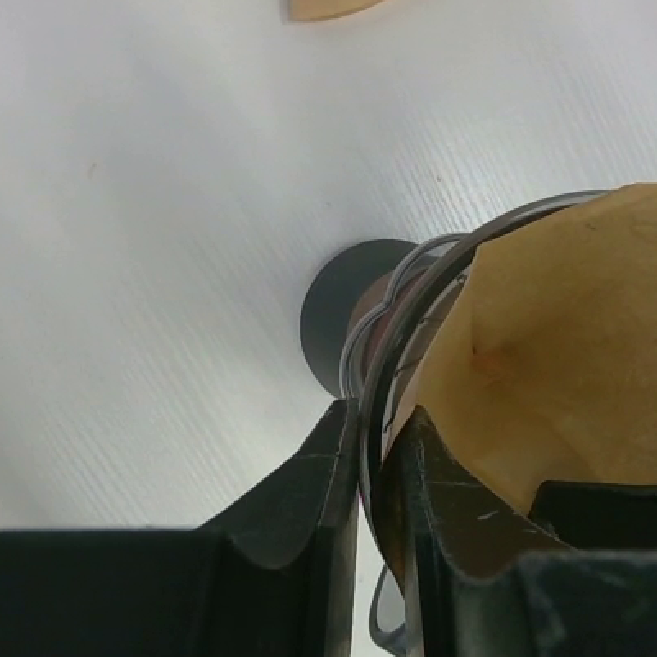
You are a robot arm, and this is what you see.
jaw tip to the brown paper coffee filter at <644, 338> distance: 7.1 centimetres
